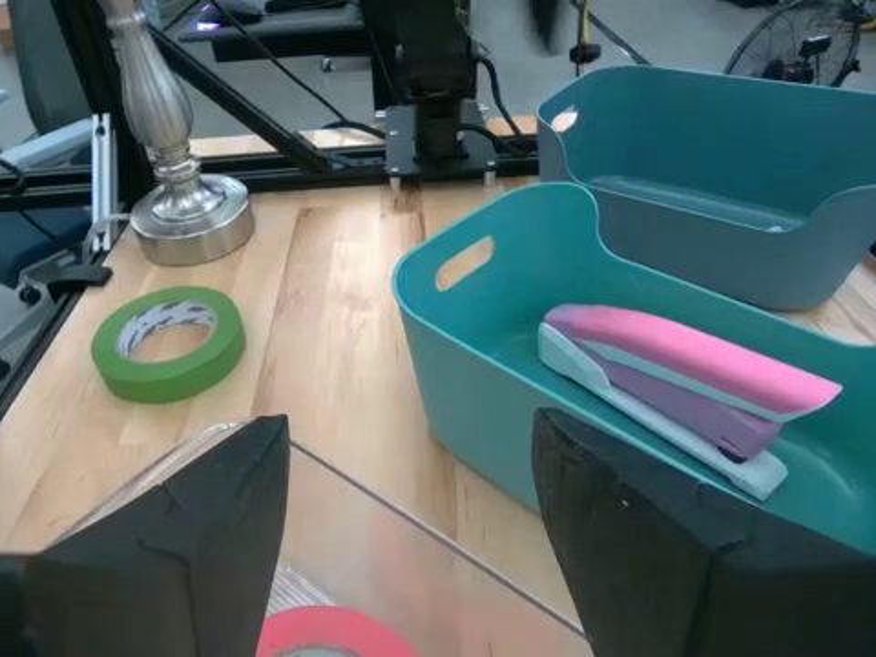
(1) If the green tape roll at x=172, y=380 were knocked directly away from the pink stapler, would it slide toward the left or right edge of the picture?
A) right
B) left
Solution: B
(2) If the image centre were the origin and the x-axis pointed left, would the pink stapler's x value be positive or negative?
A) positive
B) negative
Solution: B
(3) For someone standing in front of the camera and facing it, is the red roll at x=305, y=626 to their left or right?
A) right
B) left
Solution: A
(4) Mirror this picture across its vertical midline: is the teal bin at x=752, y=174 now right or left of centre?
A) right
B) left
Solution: B
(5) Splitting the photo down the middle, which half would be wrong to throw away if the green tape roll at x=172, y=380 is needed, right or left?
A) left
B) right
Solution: A
